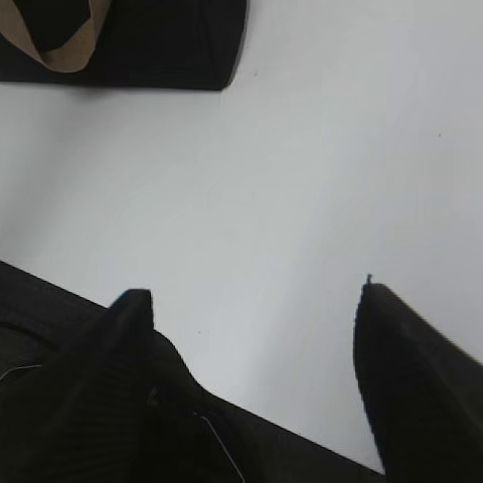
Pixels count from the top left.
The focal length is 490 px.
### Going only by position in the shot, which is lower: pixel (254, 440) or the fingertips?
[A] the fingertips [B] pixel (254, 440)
B

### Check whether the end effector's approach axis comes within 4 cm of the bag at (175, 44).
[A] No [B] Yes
A

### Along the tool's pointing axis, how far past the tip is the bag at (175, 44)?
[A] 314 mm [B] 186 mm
A

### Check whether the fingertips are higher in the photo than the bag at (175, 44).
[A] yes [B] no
B

